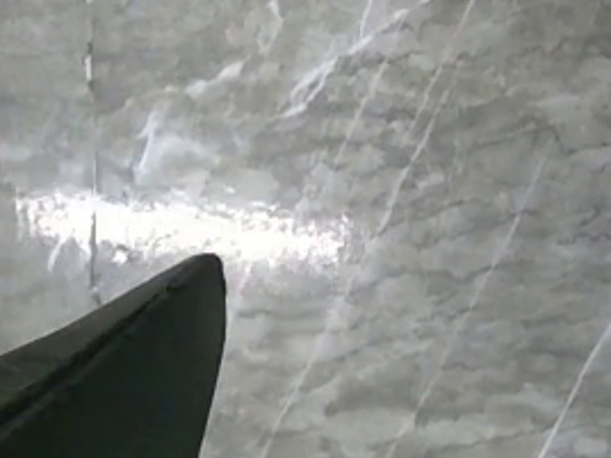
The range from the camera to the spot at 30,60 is 26.6cm.
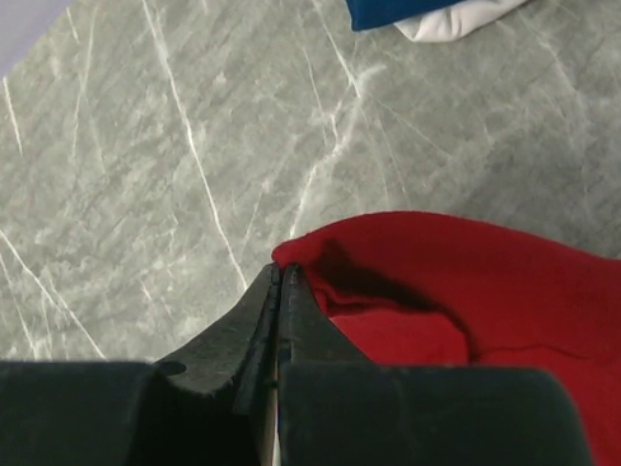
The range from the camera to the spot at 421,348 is 26.5cm.
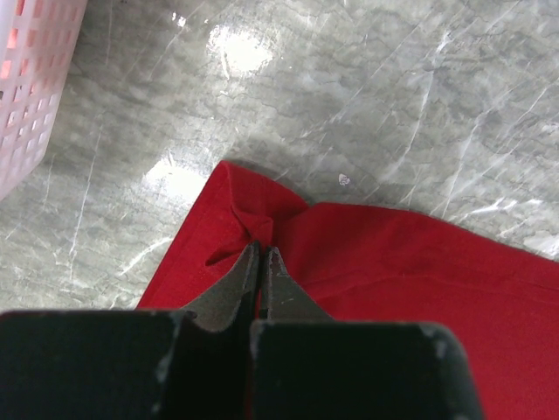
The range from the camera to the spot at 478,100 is 18.8cm.
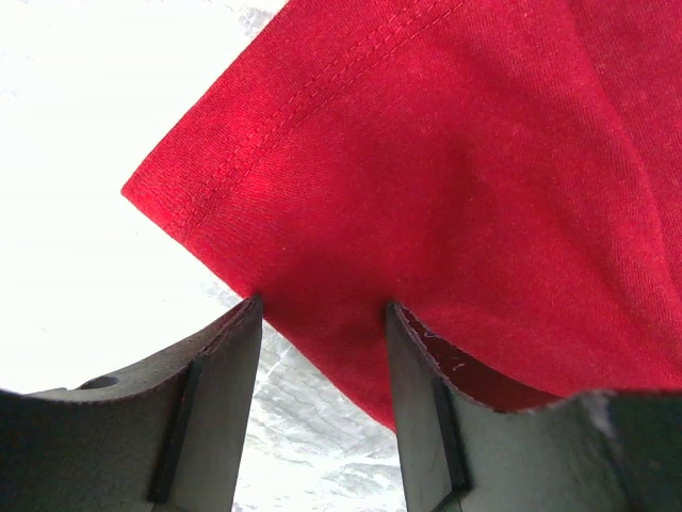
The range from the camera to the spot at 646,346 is 14.8cm.
